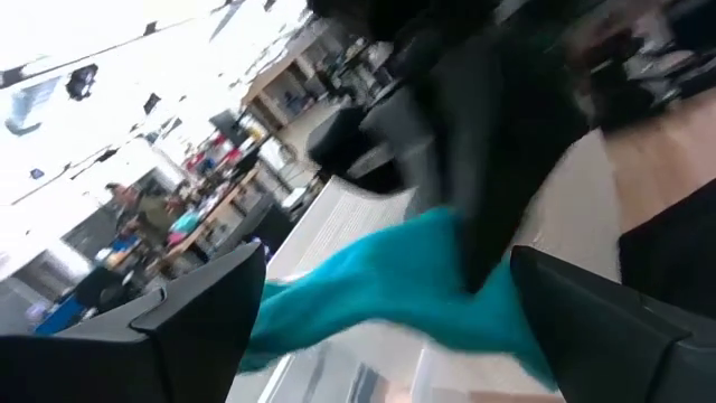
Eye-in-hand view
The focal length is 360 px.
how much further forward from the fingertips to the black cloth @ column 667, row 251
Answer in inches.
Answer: 8.9
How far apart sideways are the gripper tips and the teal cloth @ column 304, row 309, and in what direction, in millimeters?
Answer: 25 left
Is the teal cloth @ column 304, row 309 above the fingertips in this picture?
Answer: no
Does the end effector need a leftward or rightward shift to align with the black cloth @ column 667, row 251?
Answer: right
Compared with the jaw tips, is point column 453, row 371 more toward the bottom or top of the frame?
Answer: bottom
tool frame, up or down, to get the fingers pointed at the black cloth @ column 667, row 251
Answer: down
